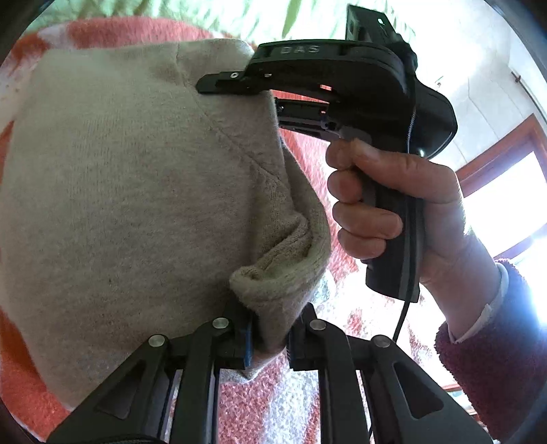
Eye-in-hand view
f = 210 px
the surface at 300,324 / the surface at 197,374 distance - 4.6 cm.
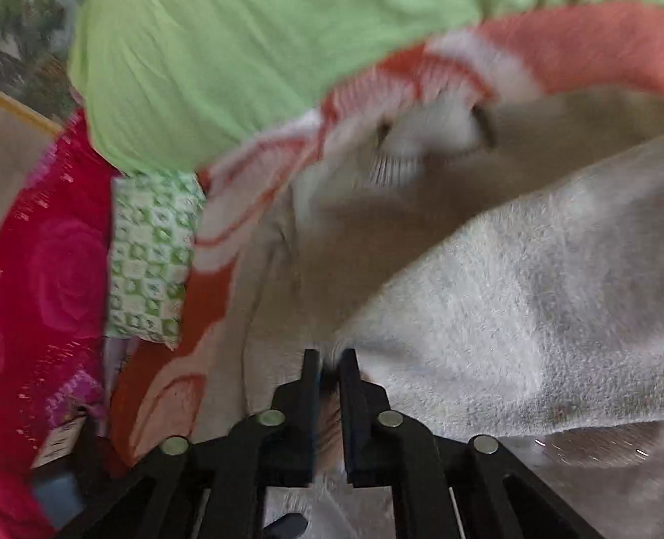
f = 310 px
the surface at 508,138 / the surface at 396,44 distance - 16.1 cm.
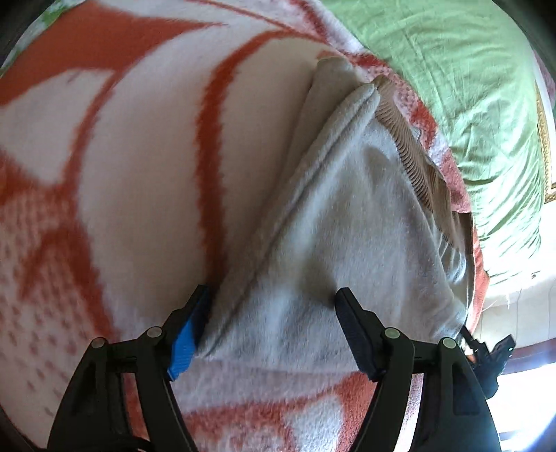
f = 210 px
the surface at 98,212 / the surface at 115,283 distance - 3.9 cm.
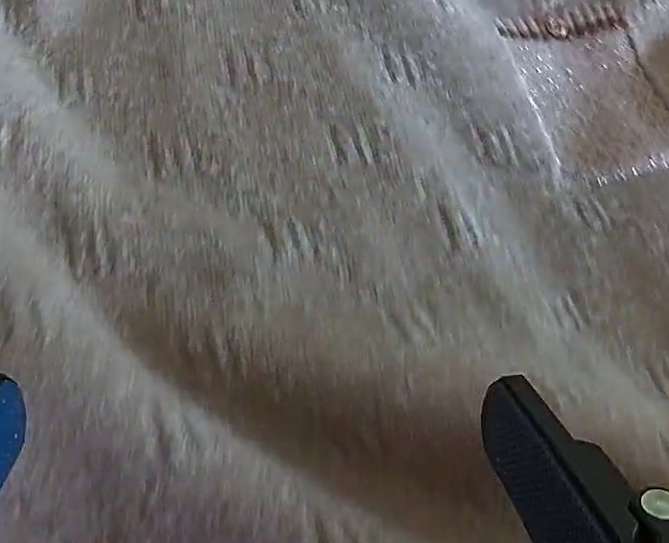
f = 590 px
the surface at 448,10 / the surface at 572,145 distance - 8.2 cm.
